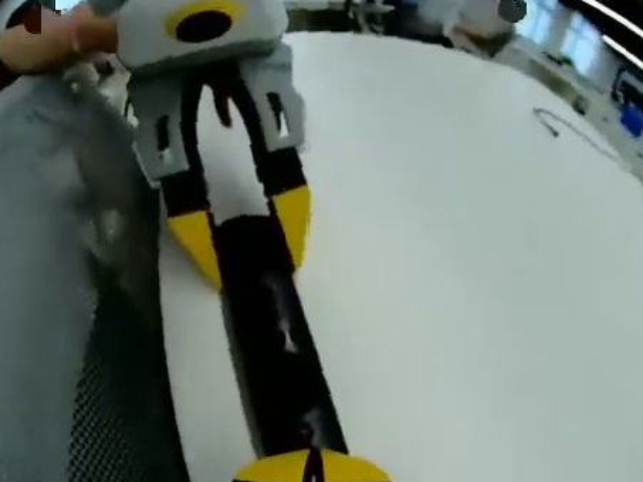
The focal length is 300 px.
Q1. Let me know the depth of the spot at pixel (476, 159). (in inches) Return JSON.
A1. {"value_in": 11.1}

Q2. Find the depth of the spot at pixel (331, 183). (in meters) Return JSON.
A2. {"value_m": 0.228}

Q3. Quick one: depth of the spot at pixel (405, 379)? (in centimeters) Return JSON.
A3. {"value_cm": 14.0}

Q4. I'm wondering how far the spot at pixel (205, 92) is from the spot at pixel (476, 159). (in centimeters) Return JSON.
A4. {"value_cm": 32.6}

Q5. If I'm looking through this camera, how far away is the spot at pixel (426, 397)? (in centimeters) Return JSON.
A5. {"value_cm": 13.4}

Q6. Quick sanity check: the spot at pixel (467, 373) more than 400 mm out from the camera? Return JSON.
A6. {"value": false}

